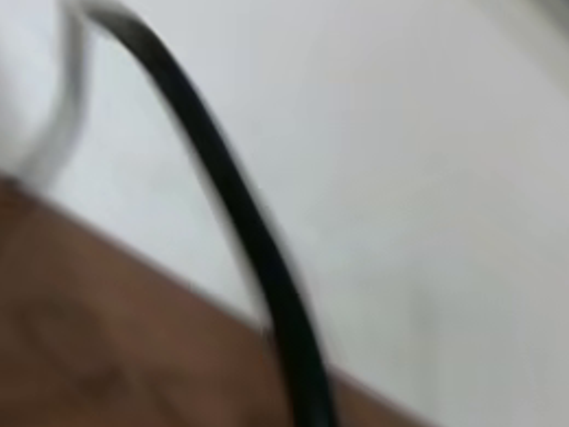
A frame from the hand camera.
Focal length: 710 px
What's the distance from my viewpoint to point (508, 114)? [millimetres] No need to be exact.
472 mm
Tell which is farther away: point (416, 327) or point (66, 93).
point (416, 327)
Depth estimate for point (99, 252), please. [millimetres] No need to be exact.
598 mm
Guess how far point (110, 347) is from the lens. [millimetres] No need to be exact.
556 mm
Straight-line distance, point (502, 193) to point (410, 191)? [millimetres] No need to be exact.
67 mm
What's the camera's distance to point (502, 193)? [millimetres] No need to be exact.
516 mm
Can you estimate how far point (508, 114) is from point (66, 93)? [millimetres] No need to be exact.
306 mm
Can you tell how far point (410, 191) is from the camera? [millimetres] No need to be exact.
527 mm
